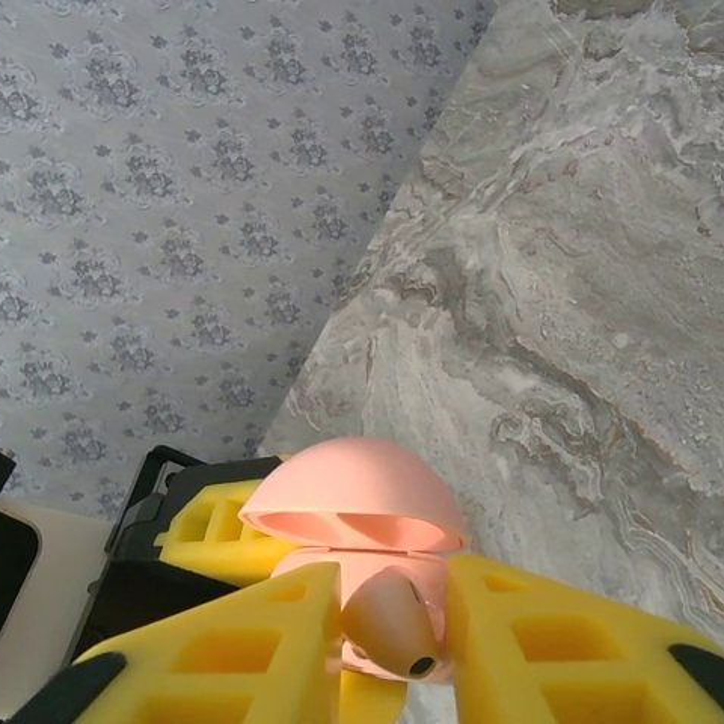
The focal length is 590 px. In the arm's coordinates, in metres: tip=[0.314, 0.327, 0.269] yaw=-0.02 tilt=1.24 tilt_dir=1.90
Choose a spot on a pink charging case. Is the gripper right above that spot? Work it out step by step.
Pink charging case: at (365, 506)
Going straight down, the gripper lands at: (401, 586)
Offset right in the image ≈ -0.002 m
Offset up in the image ≈ 0.013 m
Image right, in the arm's axes = (cos(yaw), sin(yaw)) = (cos(-0.02), sin(-0.02)) = (1.000, -0.020)
Image up, in the arm's axes = (-sin(yaw), cos(yaw)) = (0.020, 1.000)
Move = offset right × image right + offset up × image up = -0.002 × (1.000, -0.020) + 0.013 × (0.020, 1.000) = (-0.002, 0.013) m
Target = tip + move = (0.314, 0.327) + (-0.002, 0.013) = (0.312, 0.340) m
Length of the move = √((-0.002)² + 0.013²) = 0.013 m
Lined up (within 0.02 m)? 0.013 < 0.02, so yes
